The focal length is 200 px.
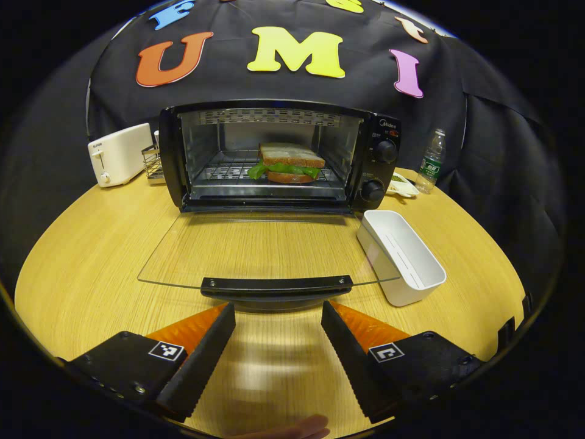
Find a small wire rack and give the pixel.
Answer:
(153,163)

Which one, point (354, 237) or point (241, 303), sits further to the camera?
point (354, 237)

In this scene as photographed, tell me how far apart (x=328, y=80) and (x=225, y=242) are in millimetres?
655

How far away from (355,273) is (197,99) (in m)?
0.693

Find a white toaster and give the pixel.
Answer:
(119,153)

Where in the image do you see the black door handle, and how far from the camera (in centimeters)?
(276, 285), 16.4 centimeters

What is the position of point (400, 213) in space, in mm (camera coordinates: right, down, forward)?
(215, -15, 344)

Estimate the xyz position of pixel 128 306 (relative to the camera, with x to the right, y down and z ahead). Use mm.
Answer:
(-178, 108, 133)

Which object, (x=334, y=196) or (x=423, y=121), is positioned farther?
(x=423, y=121)

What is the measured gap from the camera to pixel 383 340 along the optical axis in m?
0.078

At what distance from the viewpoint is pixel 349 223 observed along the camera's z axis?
30.1 cm

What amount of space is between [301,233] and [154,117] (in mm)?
674

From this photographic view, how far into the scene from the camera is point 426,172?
0.417 meters

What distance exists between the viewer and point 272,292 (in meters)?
0.160

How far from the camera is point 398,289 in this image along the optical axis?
166mm

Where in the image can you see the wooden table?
(78, 268)

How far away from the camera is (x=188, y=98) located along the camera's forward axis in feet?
1.491

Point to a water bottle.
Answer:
(431,161)

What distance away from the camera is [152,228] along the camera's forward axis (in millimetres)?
246

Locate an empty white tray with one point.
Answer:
(404, 255)

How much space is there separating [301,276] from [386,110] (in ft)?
2.361

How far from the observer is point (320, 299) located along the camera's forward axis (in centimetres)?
16.4
